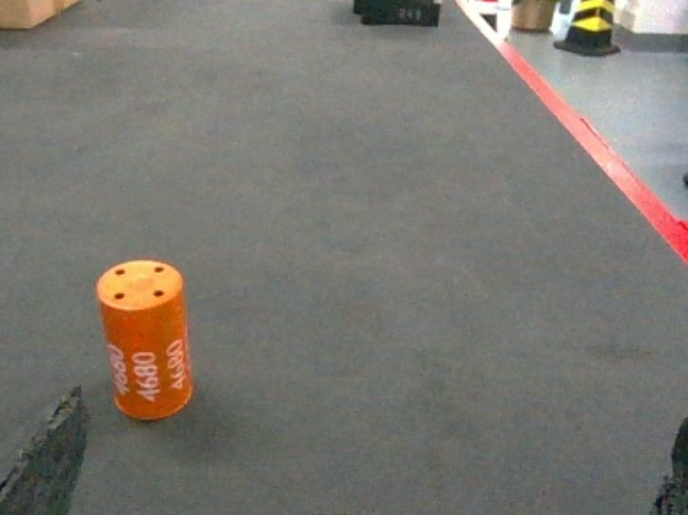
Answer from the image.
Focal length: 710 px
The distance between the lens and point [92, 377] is 421 millimeters.
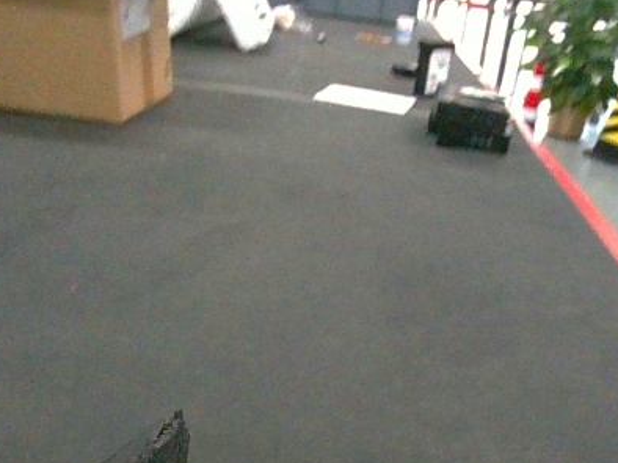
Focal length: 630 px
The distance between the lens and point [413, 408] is 490 millimeters.
